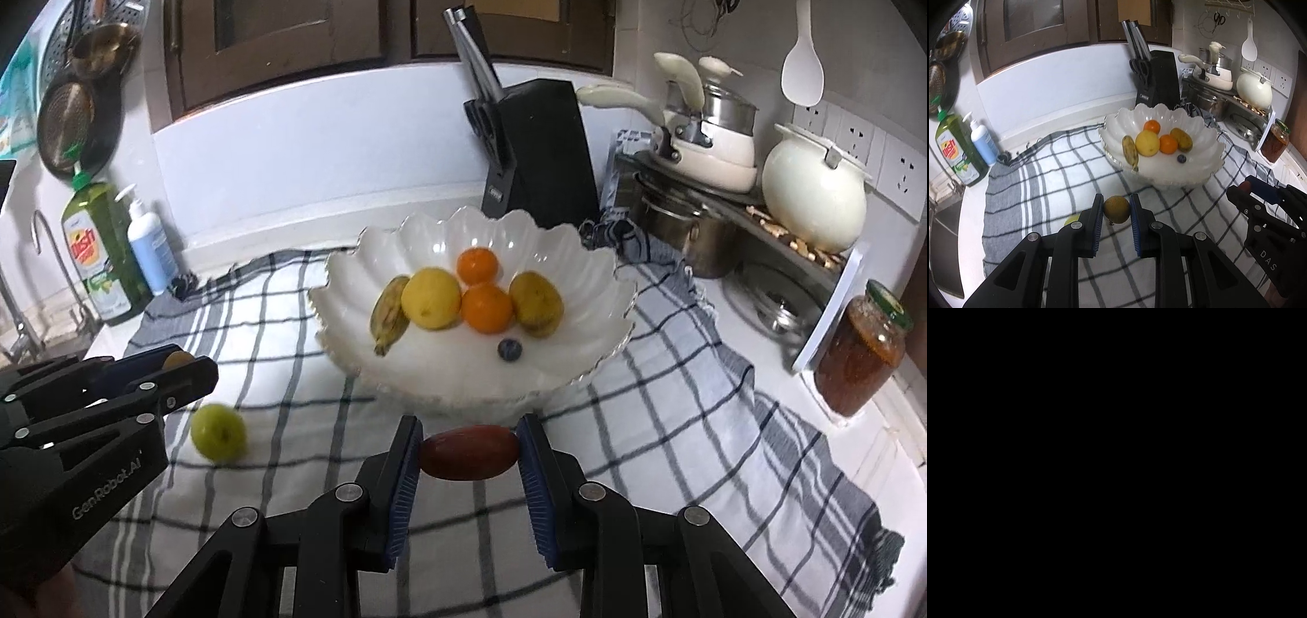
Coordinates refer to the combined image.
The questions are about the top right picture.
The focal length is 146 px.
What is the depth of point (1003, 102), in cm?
30.9
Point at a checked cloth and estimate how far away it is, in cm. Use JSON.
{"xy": [1061, 175], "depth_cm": 30.9}
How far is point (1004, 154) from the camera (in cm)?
34.2
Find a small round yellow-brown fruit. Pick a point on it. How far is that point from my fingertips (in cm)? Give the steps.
Where the fingertips would meet: pixel (1115, 199), depth ≈ 13.1 cm
Small round yellow-brown fruit: pixel (1117, 209), depth ≈ 10.6 cm
Ahead = object depth - fingertip depth = 10.6 - 13.1 = -2.5 cm
Right of the fingertips ≈ 0.1 cm
Down from the fingertips ≈ 0.2 cm
Distance = √(ahead² + right² + down²) = √((-2.5)² + 0.1² + 0.2²) = 2.5 cm
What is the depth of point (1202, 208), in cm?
23.3
